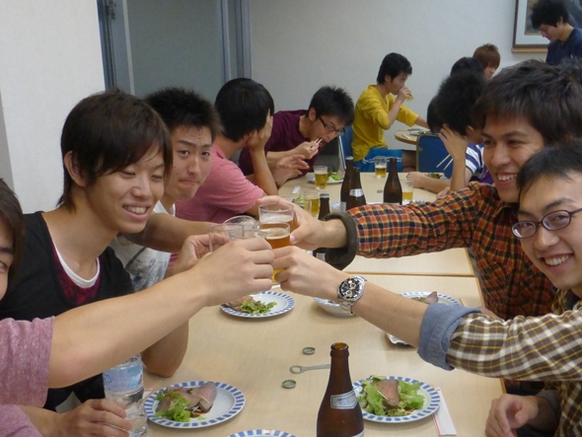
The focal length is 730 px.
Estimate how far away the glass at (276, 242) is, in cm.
141.0
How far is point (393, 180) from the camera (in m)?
2.908
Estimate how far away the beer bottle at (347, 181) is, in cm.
298.1
